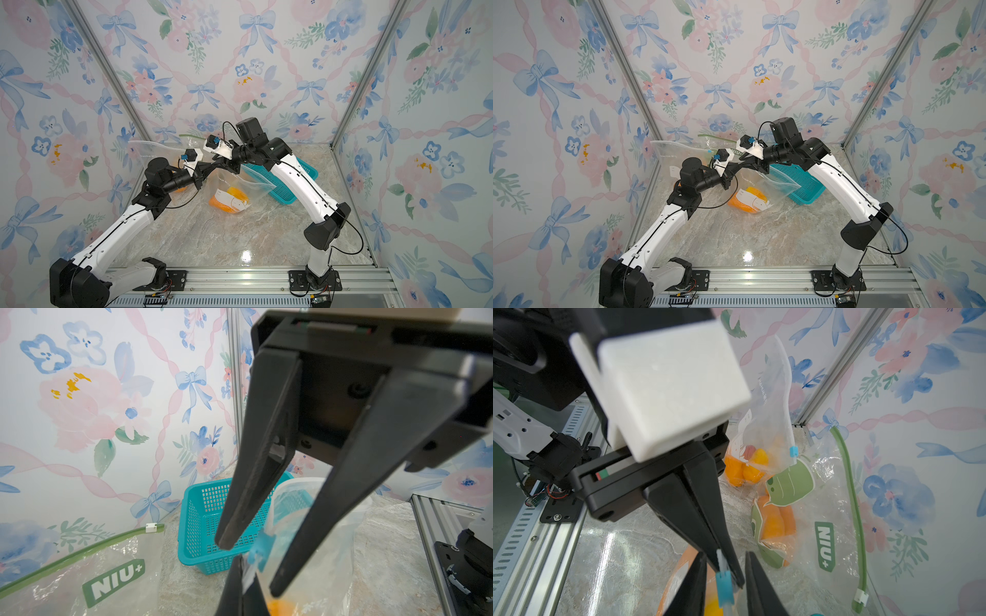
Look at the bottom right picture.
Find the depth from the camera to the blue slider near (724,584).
91 millimetres

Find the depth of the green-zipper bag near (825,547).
268 millimetres

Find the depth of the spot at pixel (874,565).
471 millimetres

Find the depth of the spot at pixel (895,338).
439 millimetres

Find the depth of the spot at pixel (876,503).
472 millimetres

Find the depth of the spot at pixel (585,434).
514 millimetres

